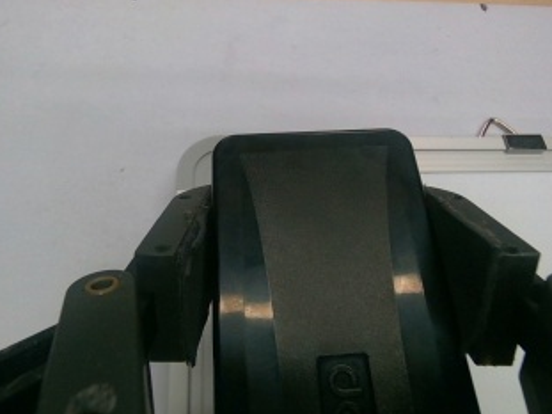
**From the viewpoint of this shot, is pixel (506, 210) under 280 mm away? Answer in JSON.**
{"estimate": true}

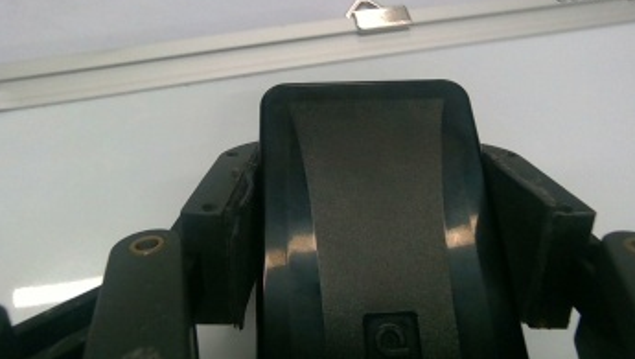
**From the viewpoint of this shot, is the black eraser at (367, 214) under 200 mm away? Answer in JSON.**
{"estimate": true}

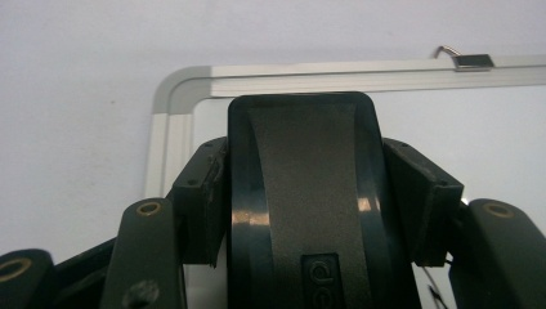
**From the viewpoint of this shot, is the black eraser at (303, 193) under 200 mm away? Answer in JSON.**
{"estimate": true}

